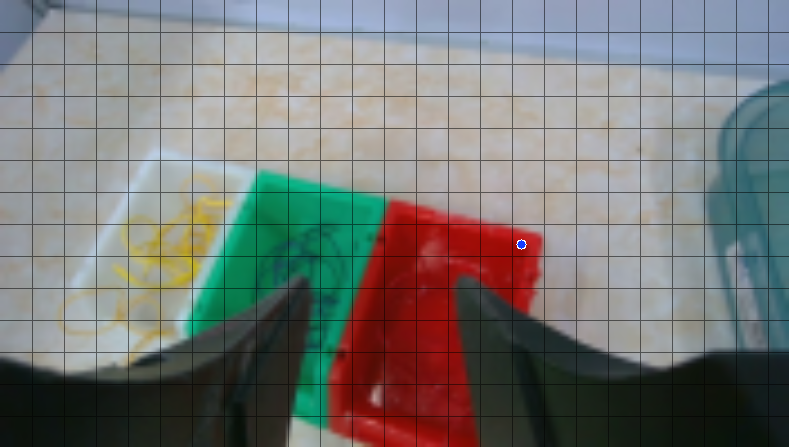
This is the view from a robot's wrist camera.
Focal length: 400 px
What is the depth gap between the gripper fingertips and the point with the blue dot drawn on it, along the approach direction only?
9.9 centimeters.
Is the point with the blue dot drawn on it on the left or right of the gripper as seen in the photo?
Right.
